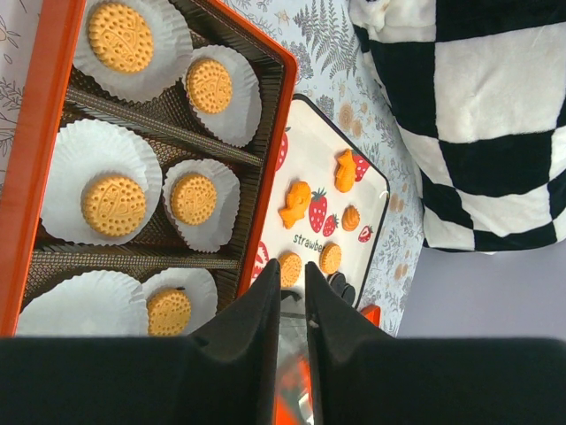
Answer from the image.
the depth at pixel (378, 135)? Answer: Approx. 65.9 centimeters.
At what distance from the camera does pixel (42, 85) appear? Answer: Approx. 23.8 centimeters.
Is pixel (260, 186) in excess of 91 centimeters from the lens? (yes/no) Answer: No.
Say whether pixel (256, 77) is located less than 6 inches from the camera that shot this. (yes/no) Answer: No.
